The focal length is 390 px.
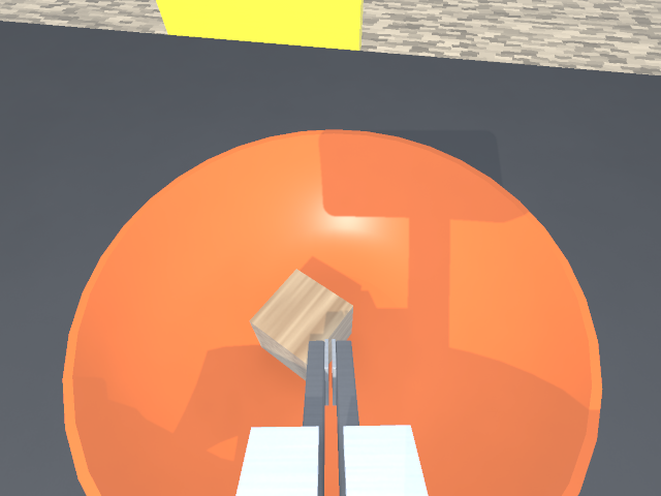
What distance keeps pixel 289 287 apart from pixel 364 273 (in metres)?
0.05

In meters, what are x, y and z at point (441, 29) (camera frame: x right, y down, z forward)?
(0.469, -0.922, 1.648)

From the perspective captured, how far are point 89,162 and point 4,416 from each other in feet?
0.52

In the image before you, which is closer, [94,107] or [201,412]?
[201,412]

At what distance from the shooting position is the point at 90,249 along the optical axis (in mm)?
219

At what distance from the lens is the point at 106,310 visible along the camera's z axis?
0.15 meters

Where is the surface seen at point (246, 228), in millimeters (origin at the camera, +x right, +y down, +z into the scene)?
(-43, -10, 198)

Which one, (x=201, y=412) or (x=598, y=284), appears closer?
(x=201, y=412)

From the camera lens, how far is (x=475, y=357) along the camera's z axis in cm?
16.6

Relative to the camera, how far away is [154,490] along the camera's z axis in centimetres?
12.3

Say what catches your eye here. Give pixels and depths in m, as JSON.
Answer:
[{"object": "bowl", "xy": [422, 334], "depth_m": 0.182}, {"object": "cube", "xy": [301, 320], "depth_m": 0.156}]

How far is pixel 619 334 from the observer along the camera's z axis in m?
0.19

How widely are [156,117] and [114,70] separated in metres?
0.08

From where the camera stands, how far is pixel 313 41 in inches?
59.58

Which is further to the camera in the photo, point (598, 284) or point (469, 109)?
point (469, 109)

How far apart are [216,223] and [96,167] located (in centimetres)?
12.3

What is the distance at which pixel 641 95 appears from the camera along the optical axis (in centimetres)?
28.6

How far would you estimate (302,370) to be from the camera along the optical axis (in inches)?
6.30
